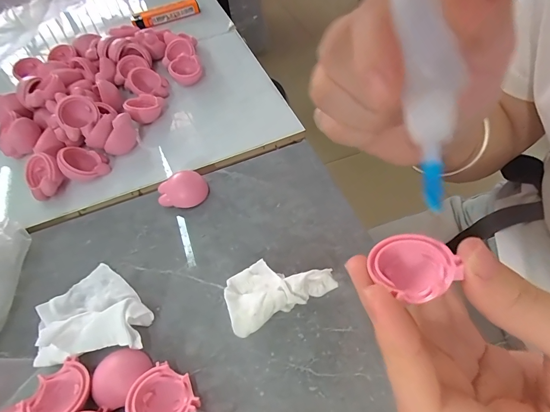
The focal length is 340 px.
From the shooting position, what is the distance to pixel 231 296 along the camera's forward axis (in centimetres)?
18.8

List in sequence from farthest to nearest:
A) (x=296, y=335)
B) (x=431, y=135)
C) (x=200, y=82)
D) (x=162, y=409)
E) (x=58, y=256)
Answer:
(x=200, y=82) → (x=58, y=256) → (x=296, y=335) → (x=162, y=409) → (x=431, y=135)

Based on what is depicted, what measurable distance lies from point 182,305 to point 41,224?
0.422ft

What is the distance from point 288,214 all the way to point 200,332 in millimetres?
92

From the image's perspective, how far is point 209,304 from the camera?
0.200m

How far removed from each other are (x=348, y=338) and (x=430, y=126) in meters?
0.117

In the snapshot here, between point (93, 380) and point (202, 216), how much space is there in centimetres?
11.1

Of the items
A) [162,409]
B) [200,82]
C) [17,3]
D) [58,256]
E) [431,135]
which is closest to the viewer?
[431,135]

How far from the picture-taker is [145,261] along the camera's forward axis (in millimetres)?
220

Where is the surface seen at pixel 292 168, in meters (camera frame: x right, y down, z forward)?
(0.013, -0.028, 0.255)

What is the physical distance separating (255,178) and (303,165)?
3.7cm

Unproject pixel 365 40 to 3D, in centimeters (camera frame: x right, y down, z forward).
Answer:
(3.2, -5.8, 12.1)

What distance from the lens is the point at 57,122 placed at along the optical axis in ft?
0.851

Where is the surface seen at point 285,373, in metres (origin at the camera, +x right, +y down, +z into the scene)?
(0.005, 0.086, 0.174)

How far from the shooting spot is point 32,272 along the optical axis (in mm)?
221

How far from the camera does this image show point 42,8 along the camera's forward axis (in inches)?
27.18

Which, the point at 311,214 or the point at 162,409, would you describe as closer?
the point at 162,409

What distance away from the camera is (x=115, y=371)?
0.561ft

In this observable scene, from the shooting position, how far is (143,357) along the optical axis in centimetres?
17.8

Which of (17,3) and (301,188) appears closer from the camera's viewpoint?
(301,188)

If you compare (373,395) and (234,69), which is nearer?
(373,395)

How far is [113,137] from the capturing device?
260 millimetres

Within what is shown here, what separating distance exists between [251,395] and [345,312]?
65 mm
